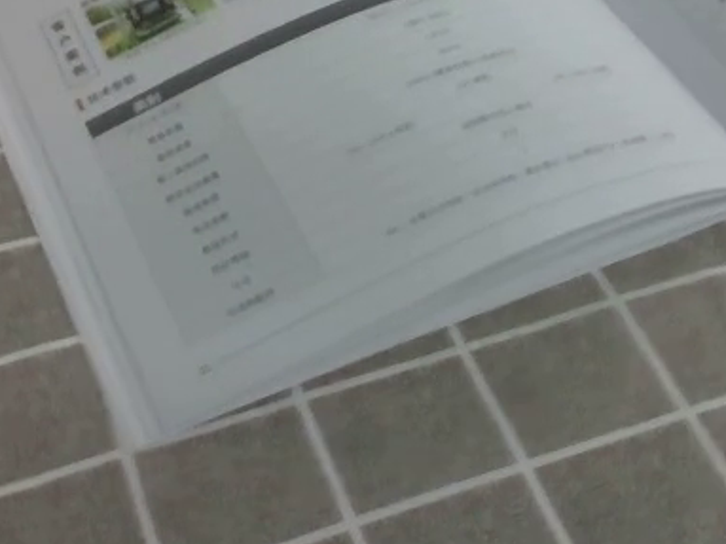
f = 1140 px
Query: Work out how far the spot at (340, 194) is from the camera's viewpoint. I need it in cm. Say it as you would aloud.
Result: thirty-four centimetres
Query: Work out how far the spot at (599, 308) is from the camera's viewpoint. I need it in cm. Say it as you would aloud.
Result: thirty-three centimetres
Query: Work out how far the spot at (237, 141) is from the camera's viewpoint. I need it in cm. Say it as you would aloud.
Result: thirty-five centimetres
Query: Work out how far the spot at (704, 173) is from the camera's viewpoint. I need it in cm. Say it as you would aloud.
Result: thirty-five centimetres
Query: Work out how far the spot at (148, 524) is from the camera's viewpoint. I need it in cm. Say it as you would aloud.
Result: twenty-nine centimetres
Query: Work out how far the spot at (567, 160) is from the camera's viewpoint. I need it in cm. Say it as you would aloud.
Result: thirty-four centimetres
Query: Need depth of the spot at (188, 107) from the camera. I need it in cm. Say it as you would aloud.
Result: thirty-seven centimetres
